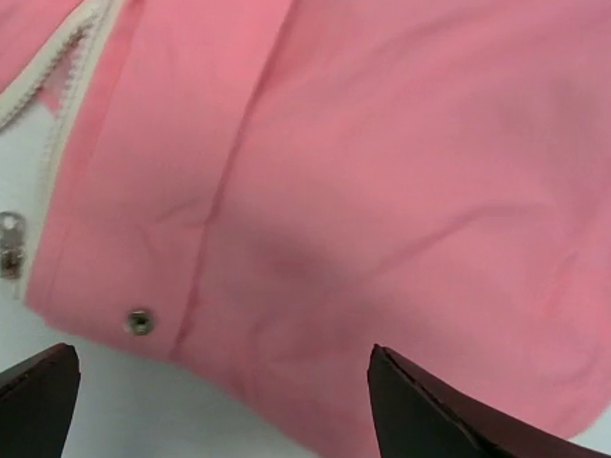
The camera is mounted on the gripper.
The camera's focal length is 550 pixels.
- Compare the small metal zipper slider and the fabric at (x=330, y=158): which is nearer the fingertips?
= fabric
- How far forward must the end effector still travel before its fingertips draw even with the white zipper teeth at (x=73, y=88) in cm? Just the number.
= 8.5
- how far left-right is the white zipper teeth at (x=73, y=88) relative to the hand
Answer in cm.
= left by 5.1
